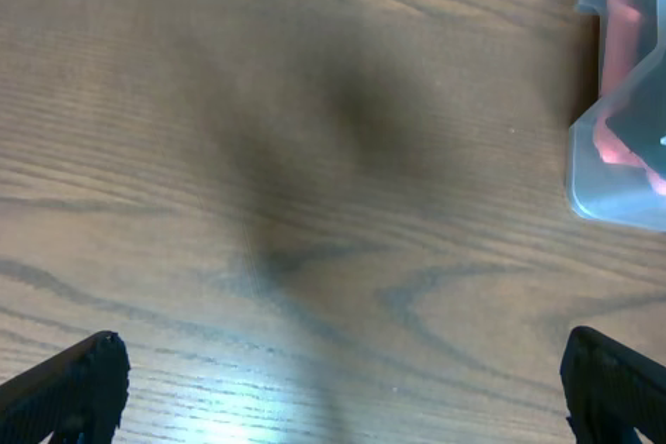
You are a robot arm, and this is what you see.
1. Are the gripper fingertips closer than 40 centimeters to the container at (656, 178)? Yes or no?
Yes.
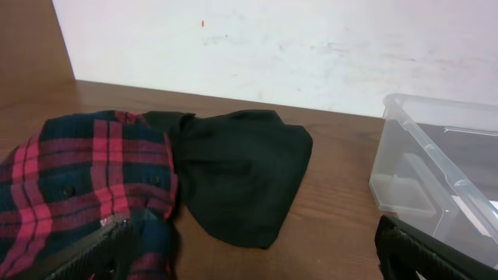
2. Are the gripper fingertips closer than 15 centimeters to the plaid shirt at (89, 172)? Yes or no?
No.
